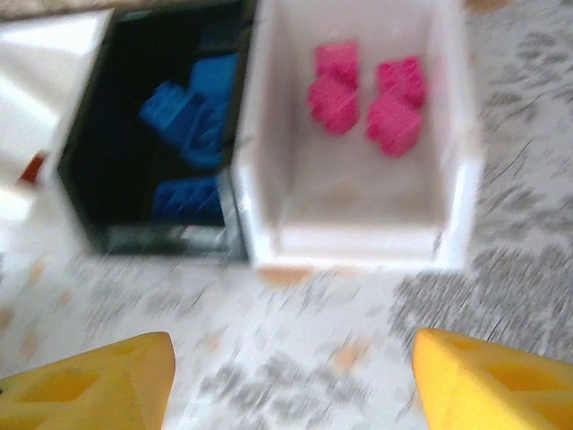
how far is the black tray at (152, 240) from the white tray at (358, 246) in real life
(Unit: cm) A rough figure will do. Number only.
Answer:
13
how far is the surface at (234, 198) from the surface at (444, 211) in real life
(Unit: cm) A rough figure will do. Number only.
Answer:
11
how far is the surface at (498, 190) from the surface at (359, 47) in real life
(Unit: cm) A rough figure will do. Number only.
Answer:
14
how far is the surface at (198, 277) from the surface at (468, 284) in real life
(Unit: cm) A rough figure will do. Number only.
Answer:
18
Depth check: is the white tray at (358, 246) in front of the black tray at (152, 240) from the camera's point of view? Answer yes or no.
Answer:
Yes.
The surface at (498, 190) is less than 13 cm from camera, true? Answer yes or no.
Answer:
No.
